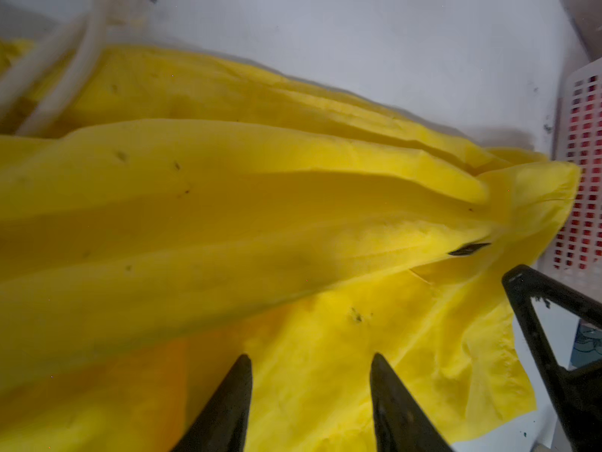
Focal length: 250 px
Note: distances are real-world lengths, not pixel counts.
[request] how far is it point (29, 101) to point (442, 224)
Tell me briefly.
[reply] The distance of point (29, 101) from point (442, 224) is about 189 mm.
[request] Work out how far point (453, 16) is from the camera's viewpoint. Tell me briefly.
[reply] The z-distance from the camera to point (453, 16) is 209 mm.
[request] Depth check: which is nearer the camera, point (269, 162) or point (323, 45)? Answer in a sentence.
[reply] Looking at point (269, 162) and point (323, 45), the camera sits closer to point (269, 162).
[request] From the camera's viewpoint, is point (29, 101) closer in than point (275, 51)? (Y/N)
[reply] Y.
[request] Checking: how far is point (382, 319) from my camera right now? Tell me briefly.
[reply] The z-distance from the camera to point (382, 319) is 162 mm.
[request] Distance of point (442, 224) from the lens? Answer in a sentence.
[reply] Seen from the camera, point (442, 224) lies at a depth of 151 mm.
[request] Can you estimate how far point (453, 16) is from point (382, 319)? Tell me briefly.
[reply] The distance from point (382, 319) to point (453, 16) is 242 mm.
